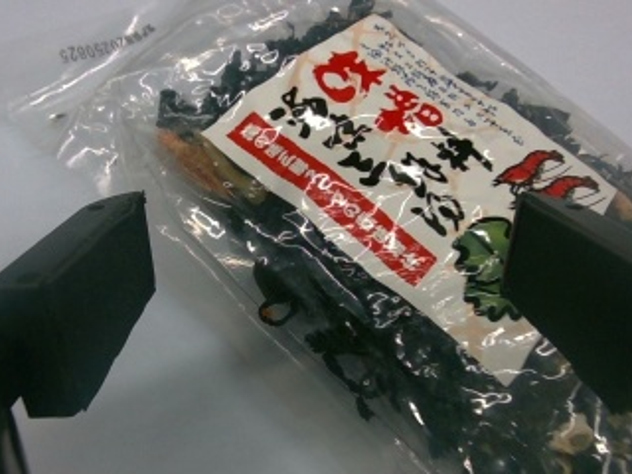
[INFO] estimated depth of the spot at pixel x=552, y=139: 0.173 m
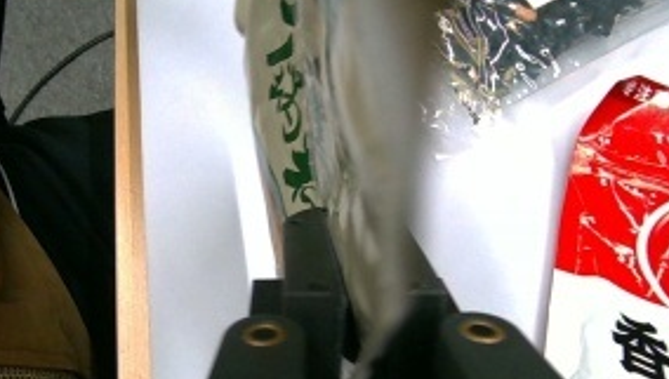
[INFO] estimated depth of the spot at pixel x=107, y=55: 1.074 m
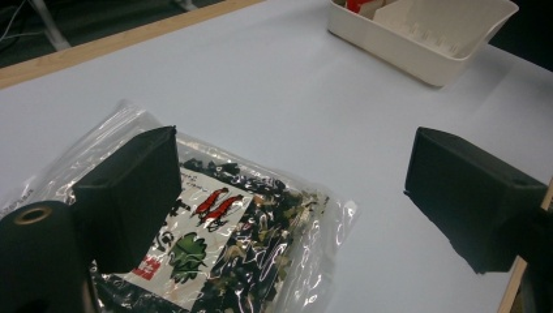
[INFO] estimated depth of the bin at x=419, y=44: 0.377 m
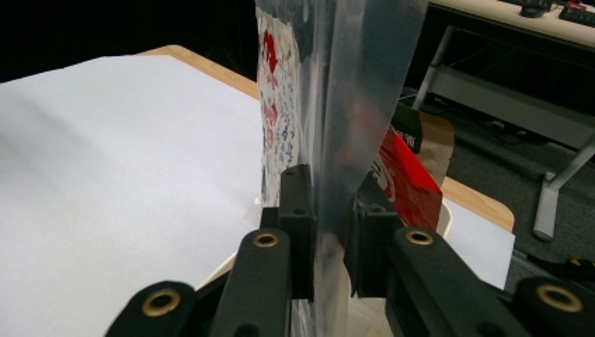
[INFO] estimated depth of the spot at pixel x=583, y=120: 1.374 m
